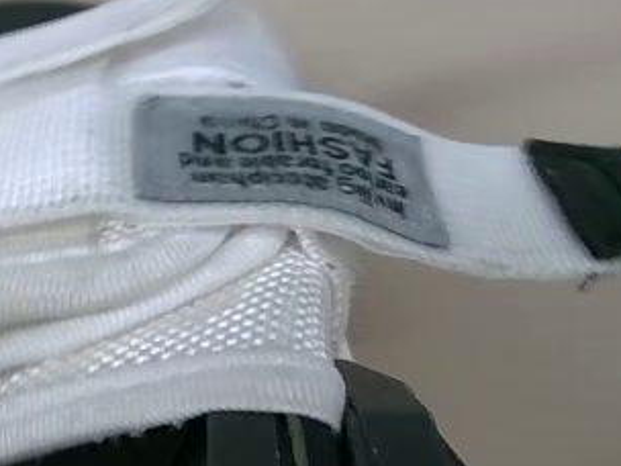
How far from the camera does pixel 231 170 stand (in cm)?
9.3

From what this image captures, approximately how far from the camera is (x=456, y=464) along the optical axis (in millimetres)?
69

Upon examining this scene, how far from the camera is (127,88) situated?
0.10 metres

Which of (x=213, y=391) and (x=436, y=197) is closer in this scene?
(x=213, y=391)

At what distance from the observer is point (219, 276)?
0.280 ft

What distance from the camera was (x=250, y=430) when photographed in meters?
0.07

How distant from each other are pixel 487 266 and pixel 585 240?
1.5 cm

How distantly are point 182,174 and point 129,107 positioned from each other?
0.01m

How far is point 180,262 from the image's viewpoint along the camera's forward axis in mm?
86

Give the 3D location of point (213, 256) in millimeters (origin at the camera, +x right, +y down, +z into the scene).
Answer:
(-11, 3, 87)

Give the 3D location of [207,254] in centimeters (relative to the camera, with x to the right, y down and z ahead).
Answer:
(-1.1, 0.2, 8.7)

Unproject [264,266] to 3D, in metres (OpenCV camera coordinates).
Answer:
(-0.005, 0.004, 0.087)

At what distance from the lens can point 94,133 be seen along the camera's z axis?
9.5cm

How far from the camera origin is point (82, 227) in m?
0.09

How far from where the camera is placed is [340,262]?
0.09 meters

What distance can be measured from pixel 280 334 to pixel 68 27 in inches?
2.30

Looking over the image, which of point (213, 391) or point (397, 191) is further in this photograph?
point (397, 191)

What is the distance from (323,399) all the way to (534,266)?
0.04 m

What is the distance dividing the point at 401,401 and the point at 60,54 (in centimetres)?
6.8

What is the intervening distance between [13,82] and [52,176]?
26 mm
